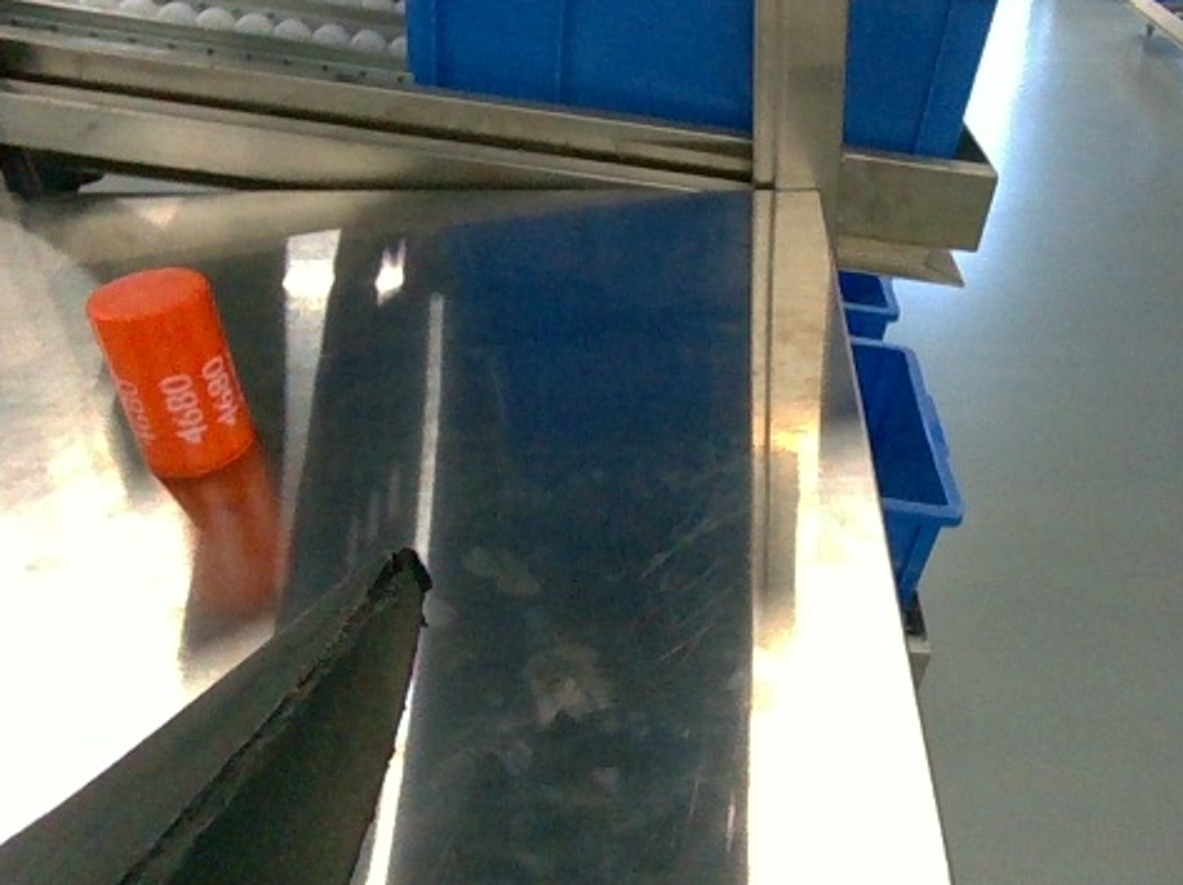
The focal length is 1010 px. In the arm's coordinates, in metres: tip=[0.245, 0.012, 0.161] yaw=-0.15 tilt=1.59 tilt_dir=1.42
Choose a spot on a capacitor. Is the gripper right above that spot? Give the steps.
Capacitor: at (171, 373)
Going straight down, the gripper lands: below the picture
Error right in the picture ≈ -0.246 m
Error up in the picture ≈ 0.283 m
Picture right, in the arm's axes = (cos(yaw), sin(yaw)) = (cos(-0.15), sin(-0.15)) = (0.989, -0.149)
Picture up, in the arm's axes = (-sin(yaw), cos(yaw)) = (0.149, 0.989)
Move = error right · picture right + error up · picture up = -0.246 · (0.989, -0.149) + 0.283 · (0.149, 0.989) = (-0.201, 0.317) m
Target = tip + move = (0.245, 0.012) + (-0.201, 0.317) = (0.044, 0.329) m
Distance to move = √((-0.201)² + 0.317²) = 0.375 m
Lined up (within 0.02 m)? 0.375 ≥ 0.02, so no
